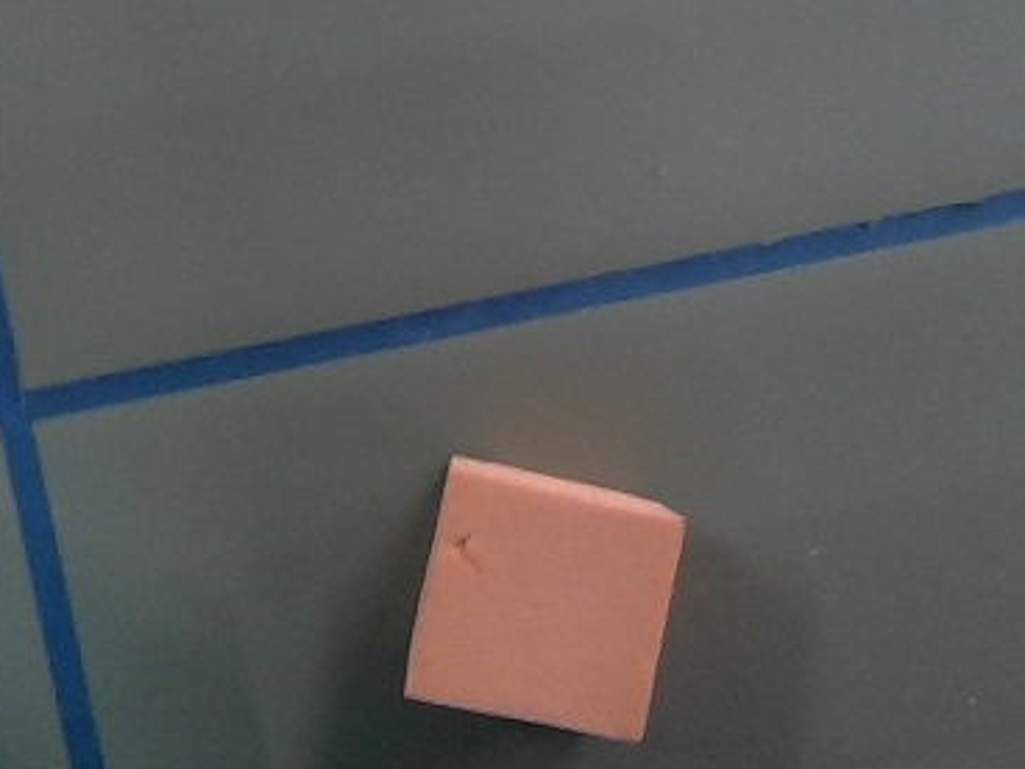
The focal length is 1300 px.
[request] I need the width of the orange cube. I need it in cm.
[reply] approx. 6.3 centimeters
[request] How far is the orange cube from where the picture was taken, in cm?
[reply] approx. 33.7 centimeters
